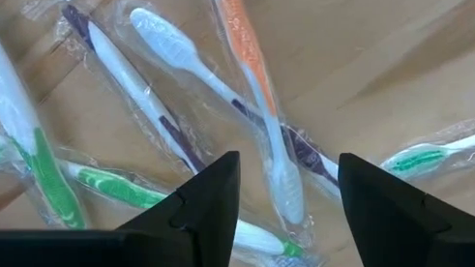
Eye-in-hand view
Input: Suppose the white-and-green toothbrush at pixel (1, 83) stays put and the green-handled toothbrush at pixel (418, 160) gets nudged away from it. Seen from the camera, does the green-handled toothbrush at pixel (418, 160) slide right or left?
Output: right
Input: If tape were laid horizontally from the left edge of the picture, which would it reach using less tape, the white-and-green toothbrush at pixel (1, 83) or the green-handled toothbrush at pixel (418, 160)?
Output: the white-and-green toothbrush
